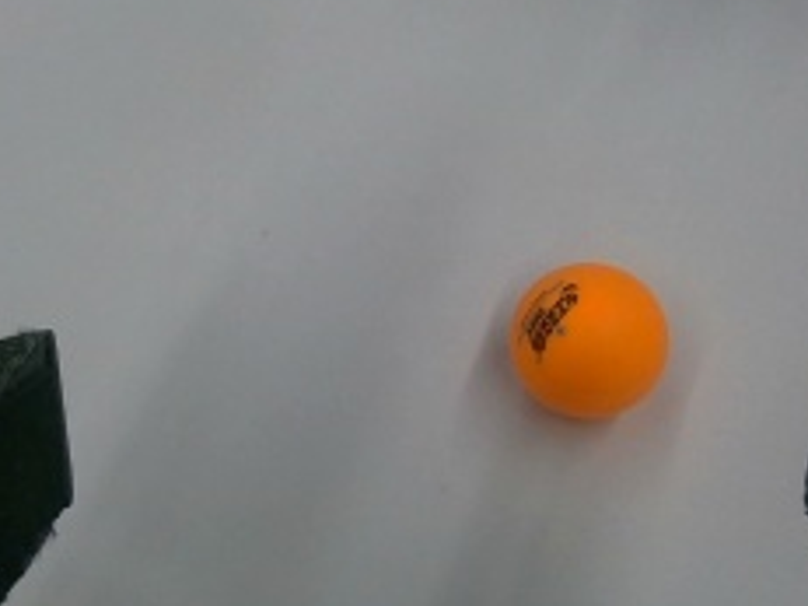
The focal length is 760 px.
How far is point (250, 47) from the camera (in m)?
0.306
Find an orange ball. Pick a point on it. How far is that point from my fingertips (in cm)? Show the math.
Where the fingertips would meet: pixel (435, 359), depth: about 11.4 cm
Orange ball: pixel (589, 331), depth: about 18.6 cm
Forward = object depth - fingertip depth = 18.6 - 11.4 = 7.2 cm
Right of the fingertips: about 4.4 cm
Down from the fingertips: about -0.2 cm
Total distance = sqrt(forward^2 + right^2 + down^2) = sqrt(7.2^2 + 4.4^2 + (-0.2)^2) = 8.4 cm
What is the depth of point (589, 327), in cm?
18.7
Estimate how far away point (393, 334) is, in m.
0.238
